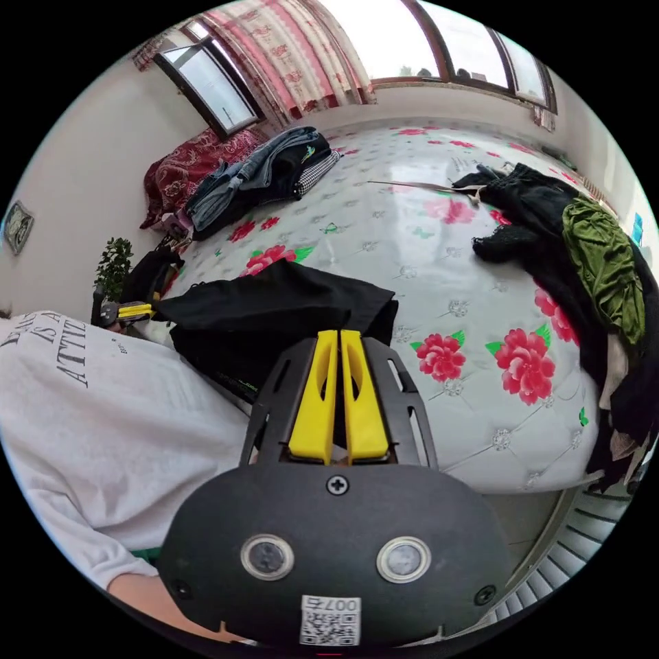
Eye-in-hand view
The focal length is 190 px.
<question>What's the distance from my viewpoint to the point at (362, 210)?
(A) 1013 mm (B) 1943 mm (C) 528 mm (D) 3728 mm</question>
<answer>(C)</answer>
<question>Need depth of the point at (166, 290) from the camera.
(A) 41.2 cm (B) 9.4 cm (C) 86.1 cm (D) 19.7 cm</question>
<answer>(C)</answer>
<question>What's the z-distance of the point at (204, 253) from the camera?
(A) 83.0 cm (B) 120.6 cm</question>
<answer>(A)</answer>
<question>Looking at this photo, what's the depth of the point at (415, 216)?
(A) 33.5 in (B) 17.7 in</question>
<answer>(B)</answer>
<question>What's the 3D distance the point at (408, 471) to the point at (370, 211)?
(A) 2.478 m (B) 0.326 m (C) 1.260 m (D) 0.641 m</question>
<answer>(D)</answer>
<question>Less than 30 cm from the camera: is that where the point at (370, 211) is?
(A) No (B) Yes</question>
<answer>(A)</answer>
